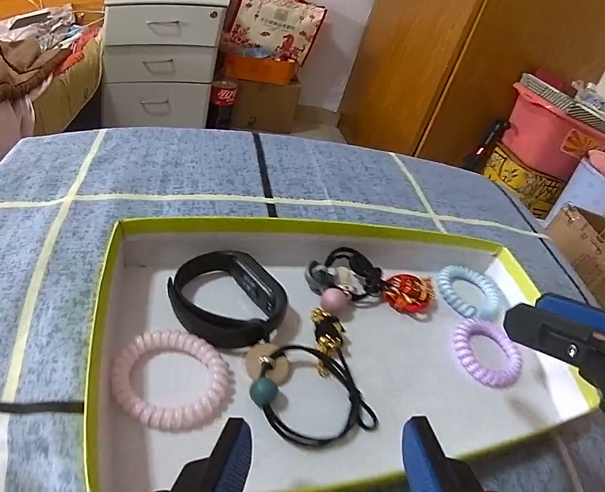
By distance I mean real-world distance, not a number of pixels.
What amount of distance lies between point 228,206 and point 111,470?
0.658ft

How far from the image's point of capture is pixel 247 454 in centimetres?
10.3

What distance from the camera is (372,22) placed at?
1488 millimetres

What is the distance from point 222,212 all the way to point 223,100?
4.199 feet

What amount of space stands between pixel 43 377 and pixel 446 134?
116.7cm

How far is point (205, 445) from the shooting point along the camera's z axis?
14.6 centimetres

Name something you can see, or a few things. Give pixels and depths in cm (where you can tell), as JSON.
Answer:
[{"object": "red knot charm", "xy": [410, 292], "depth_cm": 23.5}, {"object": "green bead", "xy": [264, 392], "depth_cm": 16.1}, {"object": "pink coil tie", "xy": [171, 379]}, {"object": "black wristband", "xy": [231, 295], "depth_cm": 21.6}, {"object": "purple coil", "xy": [486, 348], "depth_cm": 23.0}]

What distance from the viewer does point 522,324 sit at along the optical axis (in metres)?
0.152

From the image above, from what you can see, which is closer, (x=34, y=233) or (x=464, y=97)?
(x=34, y=233)

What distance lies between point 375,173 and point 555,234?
0.556 metres

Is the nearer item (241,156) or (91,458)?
(91,458)

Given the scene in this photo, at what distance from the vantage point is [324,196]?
1.061 ft

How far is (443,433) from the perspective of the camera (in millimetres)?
175

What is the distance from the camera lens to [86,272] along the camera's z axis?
0.205m

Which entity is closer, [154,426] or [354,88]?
[154,426]

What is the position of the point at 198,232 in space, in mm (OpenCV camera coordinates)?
(-59, -9, 218)

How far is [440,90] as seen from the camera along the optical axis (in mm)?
1012

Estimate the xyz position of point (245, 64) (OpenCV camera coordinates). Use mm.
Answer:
(-227, -729, 1416)
